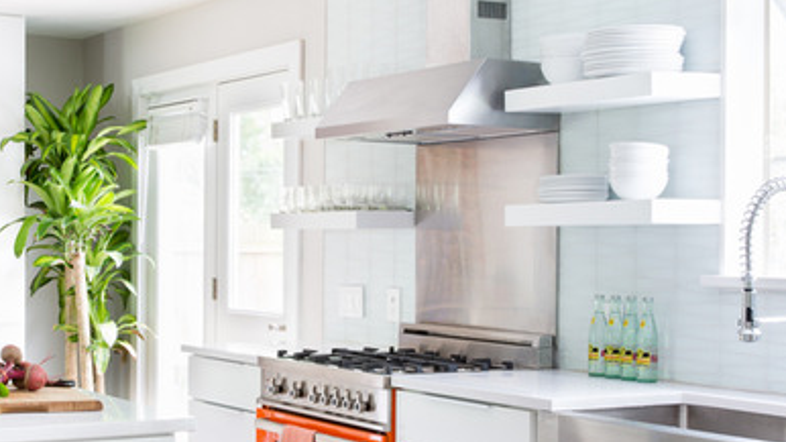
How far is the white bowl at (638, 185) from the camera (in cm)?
373.4
